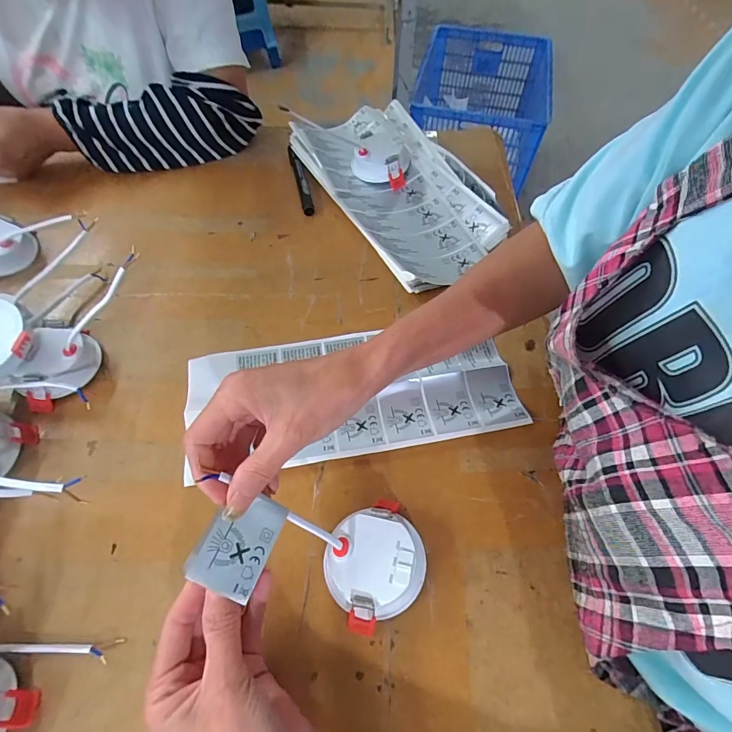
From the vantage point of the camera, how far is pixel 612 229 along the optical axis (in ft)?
0.91

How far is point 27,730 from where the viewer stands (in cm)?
25.6

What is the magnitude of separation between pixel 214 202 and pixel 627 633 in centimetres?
57.0

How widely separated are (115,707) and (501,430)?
0.33 metres

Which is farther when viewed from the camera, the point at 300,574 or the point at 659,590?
the point at 300,574

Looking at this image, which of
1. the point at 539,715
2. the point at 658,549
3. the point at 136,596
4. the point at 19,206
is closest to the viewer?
the point at 658,549

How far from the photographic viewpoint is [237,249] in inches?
19.28

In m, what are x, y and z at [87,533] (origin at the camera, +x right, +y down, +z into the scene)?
(-0.212, 0.128, 0.320)

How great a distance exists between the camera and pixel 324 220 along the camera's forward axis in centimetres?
52.0

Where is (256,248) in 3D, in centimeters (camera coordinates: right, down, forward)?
(-12.9, -13.8, 49.4)

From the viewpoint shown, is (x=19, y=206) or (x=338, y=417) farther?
(x=19, y=206)

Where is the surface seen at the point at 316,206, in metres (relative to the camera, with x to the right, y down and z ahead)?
(-0.063, -0.203, 0.534)

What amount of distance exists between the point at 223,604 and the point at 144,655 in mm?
97

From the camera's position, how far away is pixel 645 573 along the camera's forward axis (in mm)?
200

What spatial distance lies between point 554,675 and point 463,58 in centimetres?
229.9

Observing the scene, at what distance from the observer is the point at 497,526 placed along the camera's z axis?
326 mm

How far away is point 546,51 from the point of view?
1.73 metres

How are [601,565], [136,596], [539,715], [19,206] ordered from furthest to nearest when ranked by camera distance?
[19,206] > [136,596] > [539,715] > [601,565]

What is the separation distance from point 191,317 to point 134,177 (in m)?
0.27

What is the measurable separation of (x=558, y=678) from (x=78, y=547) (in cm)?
35.1

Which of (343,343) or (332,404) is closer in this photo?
(332,404)

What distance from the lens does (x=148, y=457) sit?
1.152 ft

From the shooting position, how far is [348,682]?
27.4cm
